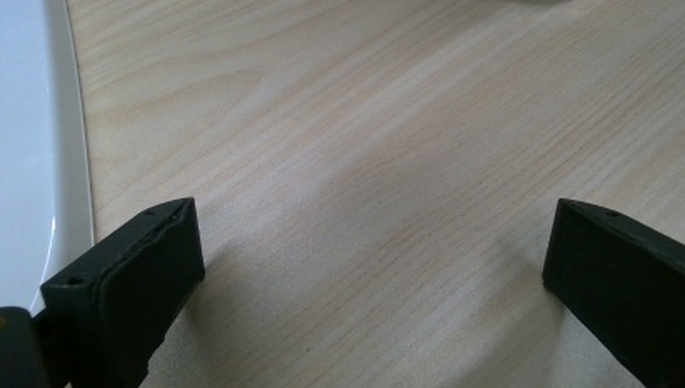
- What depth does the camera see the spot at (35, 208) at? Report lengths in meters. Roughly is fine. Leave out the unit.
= 0.10
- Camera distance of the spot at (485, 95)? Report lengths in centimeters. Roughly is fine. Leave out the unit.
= 13
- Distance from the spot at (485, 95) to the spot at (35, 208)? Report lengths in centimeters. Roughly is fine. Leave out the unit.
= 15
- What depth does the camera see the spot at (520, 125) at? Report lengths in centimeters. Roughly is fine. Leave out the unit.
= 12
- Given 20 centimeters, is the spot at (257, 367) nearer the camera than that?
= Yep.
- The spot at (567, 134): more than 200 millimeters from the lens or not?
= Nope.
